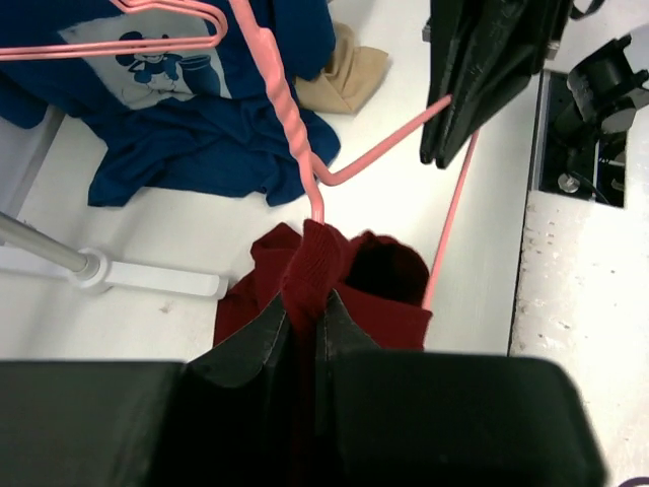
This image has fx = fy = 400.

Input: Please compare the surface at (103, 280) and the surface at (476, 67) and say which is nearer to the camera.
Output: surface at (476, 67)
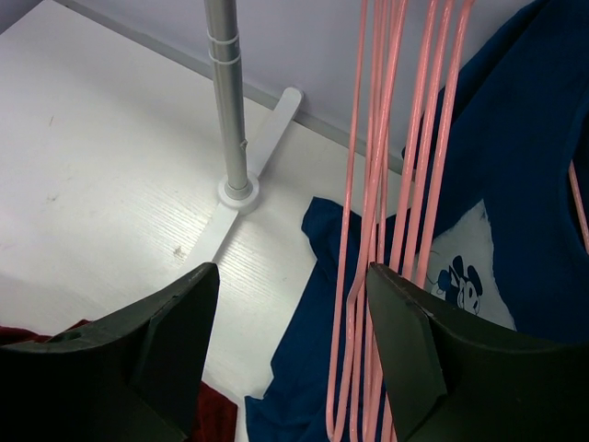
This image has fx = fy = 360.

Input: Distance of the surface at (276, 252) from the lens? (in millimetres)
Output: 474
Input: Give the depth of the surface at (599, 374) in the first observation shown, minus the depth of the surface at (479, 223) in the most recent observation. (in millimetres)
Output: 136
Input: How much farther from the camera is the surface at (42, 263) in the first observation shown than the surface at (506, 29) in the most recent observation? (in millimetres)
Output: 219
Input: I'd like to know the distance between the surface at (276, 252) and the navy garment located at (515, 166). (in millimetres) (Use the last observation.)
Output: 286
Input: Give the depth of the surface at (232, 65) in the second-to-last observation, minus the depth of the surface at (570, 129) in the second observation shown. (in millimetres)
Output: 326
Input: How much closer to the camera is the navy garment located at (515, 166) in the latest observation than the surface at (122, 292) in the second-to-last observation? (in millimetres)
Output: 245
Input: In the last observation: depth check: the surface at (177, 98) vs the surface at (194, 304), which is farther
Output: surface at (177, 98)
